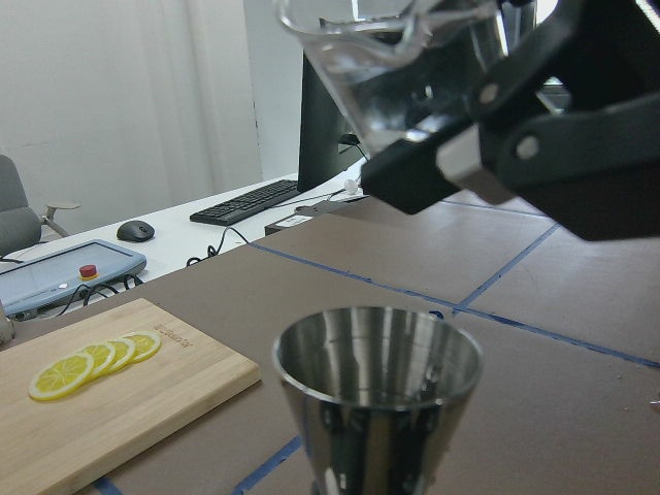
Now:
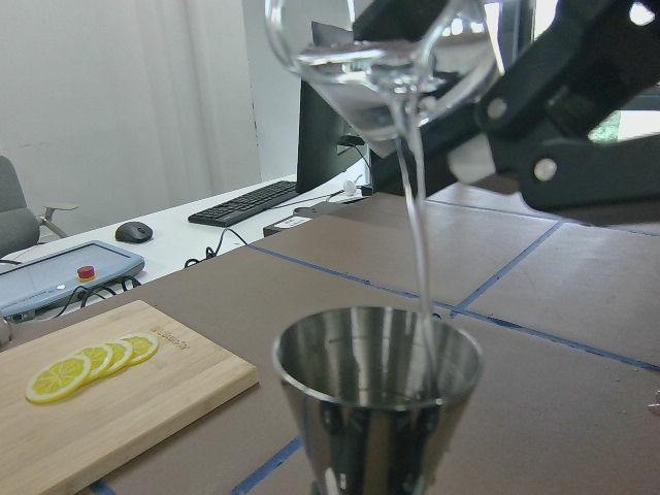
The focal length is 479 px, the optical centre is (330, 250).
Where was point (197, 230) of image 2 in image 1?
[199, 229]
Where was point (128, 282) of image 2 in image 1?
[130, 280]
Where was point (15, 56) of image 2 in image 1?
[17, 55]
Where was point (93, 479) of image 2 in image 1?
[96, 475]
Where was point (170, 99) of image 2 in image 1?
[171, 98]
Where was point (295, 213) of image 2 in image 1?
[296, 212]
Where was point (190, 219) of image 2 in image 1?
[191, 218]
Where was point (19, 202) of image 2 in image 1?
[20, 201]
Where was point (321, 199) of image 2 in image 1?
[322, 198]
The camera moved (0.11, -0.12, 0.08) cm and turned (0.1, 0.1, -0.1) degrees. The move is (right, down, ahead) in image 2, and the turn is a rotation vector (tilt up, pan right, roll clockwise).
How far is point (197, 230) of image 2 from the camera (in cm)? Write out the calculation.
In image 1: (199, 229)
Lens distortion: small
Corrected for the turn = (199, 229) rotated by (-0.1, -0.1, 0.1) degrees = (198, 230)
Parallax in x = 198 - 197 = 1 px, too small to triangulate
Depth by eye ≈ 125.0 cm
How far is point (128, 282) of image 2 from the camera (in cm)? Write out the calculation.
In image 1: (130, 280)
Lens distortion: small
Corrected for the turn = (130, 280) rotated by (-0.1, -0.1, 0.1) degrees = (129, 281)
Parallax in x = 129 - 128 = 1 px, too small to triangulate
Depth by eye ≈ 97.0 cm
